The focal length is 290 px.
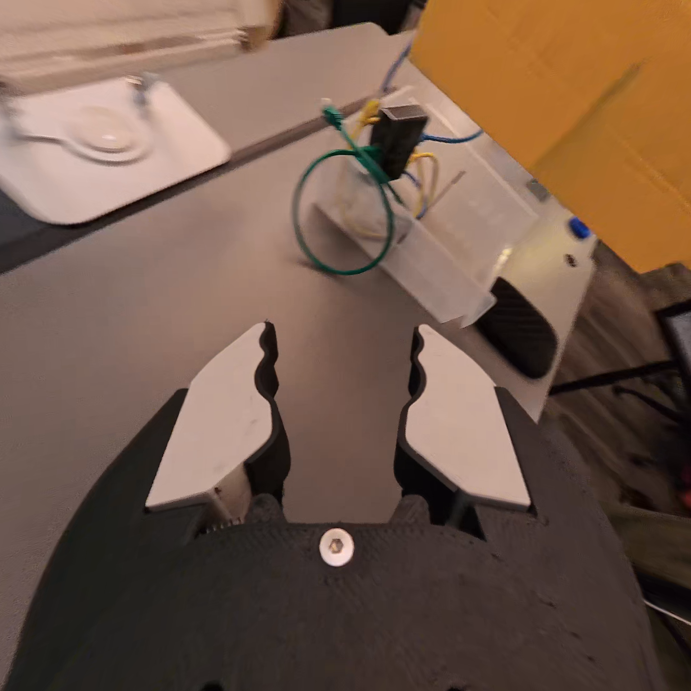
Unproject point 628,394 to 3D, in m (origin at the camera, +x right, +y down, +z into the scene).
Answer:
(1.775, 0.305, 1.816)

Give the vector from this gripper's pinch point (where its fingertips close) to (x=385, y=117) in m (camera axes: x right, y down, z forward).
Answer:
(0.046, -0.250, 0.186)

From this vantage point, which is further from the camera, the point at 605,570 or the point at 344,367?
the point at 344,367

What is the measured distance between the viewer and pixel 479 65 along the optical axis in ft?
0.694

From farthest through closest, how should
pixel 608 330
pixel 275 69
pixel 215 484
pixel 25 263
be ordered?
pixel 608 330 → pixel 275 69 → pixel 25 263 → pixel 215 484

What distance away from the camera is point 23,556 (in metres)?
0.211

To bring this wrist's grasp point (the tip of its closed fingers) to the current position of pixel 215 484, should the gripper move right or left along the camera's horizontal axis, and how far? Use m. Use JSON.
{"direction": "left", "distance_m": 0.028}

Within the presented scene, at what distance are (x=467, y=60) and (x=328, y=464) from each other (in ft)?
1.218

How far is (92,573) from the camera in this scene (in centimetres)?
5.0

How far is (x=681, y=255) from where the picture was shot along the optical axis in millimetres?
216

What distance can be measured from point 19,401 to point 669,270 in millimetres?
4061

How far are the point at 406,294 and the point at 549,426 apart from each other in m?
0.461

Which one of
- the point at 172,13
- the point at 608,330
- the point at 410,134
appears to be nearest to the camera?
the point at 172,13

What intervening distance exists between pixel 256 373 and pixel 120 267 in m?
0.299

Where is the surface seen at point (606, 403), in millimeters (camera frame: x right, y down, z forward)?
(1540, 344, 1708)

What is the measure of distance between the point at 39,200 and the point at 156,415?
1.180 feet

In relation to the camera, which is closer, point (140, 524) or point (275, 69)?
point (140, 524)

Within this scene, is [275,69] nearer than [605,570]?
No

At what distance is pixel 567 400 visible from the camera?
1588mm

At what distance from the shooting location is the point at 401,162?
1.279ft

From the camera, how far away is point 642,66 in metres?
0.169

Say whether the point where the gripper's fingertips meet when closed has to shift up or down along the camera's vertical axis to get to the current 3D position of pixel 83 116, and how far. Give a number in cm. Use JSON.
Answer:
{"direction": "up", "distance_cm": 24.4}

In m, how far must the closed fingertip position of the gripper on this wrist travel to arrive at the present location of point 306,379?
0.204

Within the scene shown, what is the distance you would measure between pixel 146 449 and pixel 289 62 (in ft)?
2.187

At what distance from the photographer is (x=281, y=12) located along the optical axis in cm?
155.3

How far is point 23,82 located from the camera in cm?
18.1

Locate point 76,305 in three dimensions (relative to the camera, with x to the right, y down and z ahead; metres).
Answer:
(-0.253, -0.038, 0.273)
